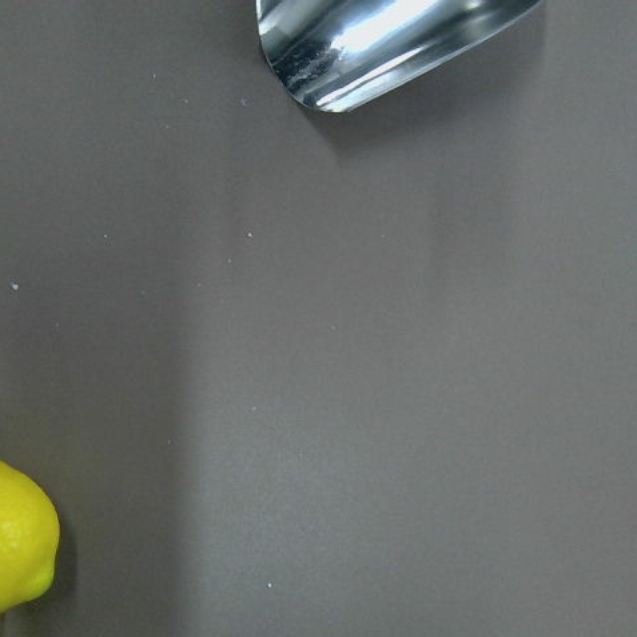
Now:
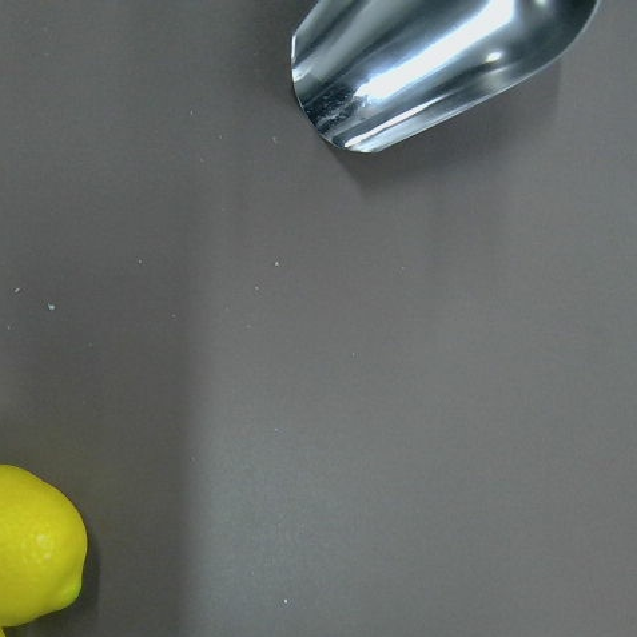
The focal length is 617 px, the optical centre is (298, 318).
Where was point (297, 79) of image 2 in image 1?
[264, 35]
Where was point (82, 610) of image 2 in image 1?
[60, 600]
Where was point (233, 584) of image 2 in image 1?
[215, 569]
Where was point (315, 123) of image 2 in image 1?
[286, 83]
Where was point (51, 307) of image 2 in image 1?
[14, 287]
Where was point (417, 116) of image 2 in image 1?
[393, 71]
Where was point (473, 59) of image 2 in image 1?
[452, 6]
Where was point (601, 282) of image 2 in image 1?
[593, 245]
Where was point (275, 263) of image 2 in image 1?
[248, 234]
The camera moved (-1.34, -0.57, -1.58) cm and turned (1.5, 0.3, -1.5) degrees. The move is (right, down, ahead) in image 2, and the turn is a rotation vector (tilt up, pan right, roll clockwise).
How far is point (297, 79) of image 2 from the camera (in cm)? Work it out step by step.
Match in image 1: (264, 35)
Lens distortion: small
With the camera's turn undone = (264, 35) rotated by (-1.5, -0.3, 1.5) degrees = (268, 53)
Shift in x = 268 - 297 = -29 px
Pixels from centre = 268 - 298 = -30 px
Depth = (focal length · move right - pixels from centre · move ahead) / shift = (617 · (-1.34) - (-30) · (-1.58)) / (-29) = (-826.78 - 47.4) / (-29) = -874.18 / (-29) = 30.1 cm
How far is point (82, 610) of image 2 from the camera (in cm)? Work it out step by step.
Match in image 1: (60, 600)
Lens distortion: small
With the camera's turn undone = (60, 600) rotated by (-1.5, -0.3, 1.5) degrees = (46, 614)
Shift in x = 46 - 82 = -36 px
Pixels from centre = 46 - 298 = -252 px
Depth = (focal length · move right - pixels from centre · move ahead) / shift = (617 · (-1.34) - (-252) · (-1.58)) / (-36) = (-826.78 - 398.16) / (-36) = -1224.94 / (-36) = 34.0 cm
